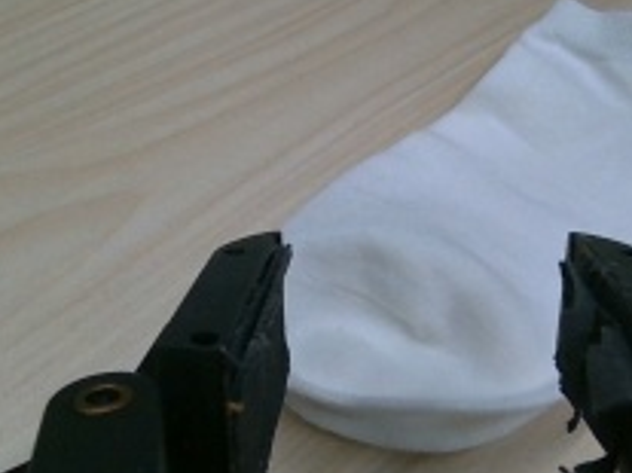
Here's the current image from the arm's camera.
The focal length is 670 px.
[request] depth from camera for the spot at pixel <300, 86>
a: 56.8 cm b: 21.3 cm c: 13.0 cm d: 34.7 cm
[reply] b
[request] If you stretched a string from the spot at pixel <535, 468> straight to the spot at pixel <300, 86>, how long would it be?
a: 2.0 cm b: 3.7 cm c: 7.0 cm d: 13.2 cm
[reply] d
[request] Compute the depth of the spot at pixel <535, 468> in camera coordinates.
a: 4.2 cm b: 7.8 cm c: 14.5 cm d: 27.2 cm
[reply] c
[request] depth of the spot at pixel <343, 96>
a: 21.1 cm b: 11.1 cm c: 40.4 cm d: 5.8 cm
[reply] a
[request] What's the camera's distance to the spot at pixel <517, 419>?
a: 7.8 cm b: 14.6 cm c: 4.2 cm
[reply] b
